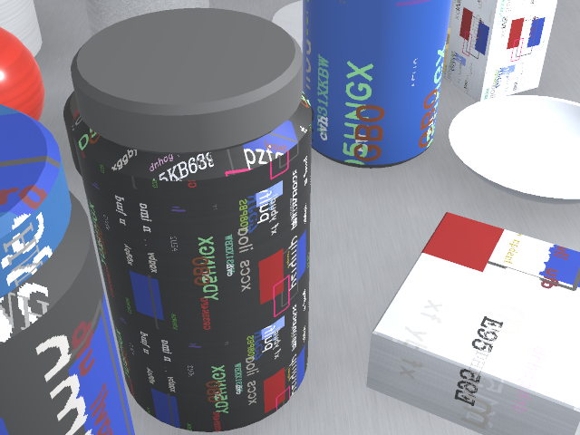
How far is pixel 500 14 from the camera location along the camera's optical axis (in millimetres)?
420

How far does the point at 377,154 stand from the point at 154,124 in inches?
8.54

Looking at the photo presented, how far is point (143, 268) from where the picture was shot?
21.9cm

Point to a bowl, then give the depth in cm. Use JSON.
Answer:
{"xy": [522, 146], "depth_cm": 40.9}

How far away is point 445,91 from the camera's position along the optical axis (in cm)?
46.7

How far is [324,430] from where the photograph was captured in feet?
0.883

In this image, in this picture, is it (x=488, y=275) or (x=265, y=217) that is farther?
(x=488, y=275)

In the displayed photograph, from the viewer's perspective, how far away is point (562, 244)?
1.149 feet

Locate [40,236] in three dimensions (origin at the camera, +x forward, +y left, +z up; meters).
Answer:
(0.132, 0.044, -0.003)

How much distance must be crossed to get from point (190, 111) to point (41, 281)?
0.067 meters

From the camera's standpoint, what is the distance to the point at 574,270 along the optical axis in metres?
0.290

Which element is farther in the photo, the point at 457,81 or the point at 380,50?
the point at 457,81

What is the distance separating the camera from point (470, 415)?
264 mm

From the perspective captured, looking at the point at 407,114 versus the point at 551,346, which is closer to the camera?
the point at 551,346

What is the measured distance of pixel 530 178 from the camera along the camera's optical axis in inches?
15.18

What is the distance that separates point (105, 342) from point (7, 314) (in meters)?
0.034

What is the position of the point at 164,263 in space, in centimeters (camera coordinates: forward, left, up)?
(21.4, 3.6, -1.3)

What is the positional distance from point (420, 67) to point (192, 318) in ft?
0.646
